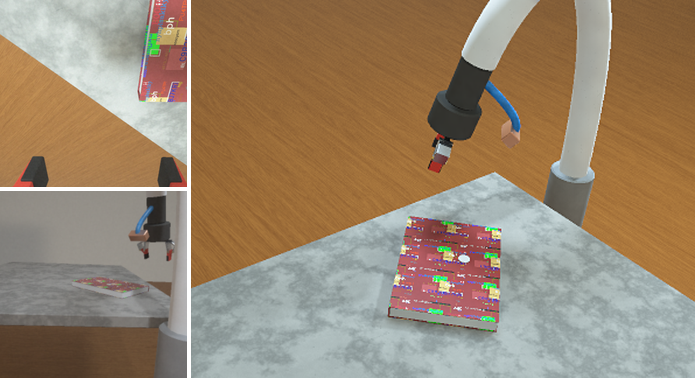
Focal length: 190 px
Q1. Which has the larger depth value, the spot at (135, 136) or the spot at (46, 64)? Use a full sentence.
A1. Of the spot at (135, 136) and the spot at (46, 64), the more distant from the viewpoint is the spot at (135, 136).

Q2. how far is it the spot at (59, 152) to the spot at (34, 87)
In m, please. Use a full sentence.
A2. From the spot at (59, 152) to the spot at (34, 87) it is 0.74 meters.

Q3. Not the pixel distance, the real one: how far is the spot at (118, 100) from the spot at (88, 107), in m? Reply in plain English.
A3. Straight-line distance, the spot at (118, 100) to the spot at (88, 107): 1.09 meters.

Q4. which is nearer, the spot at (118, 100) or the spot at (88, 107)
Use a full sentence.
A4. When the spot at (118, 100) and the spot at (88, 107) are compared by distance to the camera, the closer is the spot at (118, 100).

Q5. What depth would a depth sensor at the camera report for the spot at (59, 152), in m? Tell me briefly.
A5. The depth at the spot at (59, 152) is 1.71 meters.

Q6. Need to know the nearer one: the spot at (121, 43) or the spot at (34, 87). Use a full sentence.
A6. Of the spot at (34, 87) and the spot at (121, 43), the one nearer the lens is the spot at (121, 43).

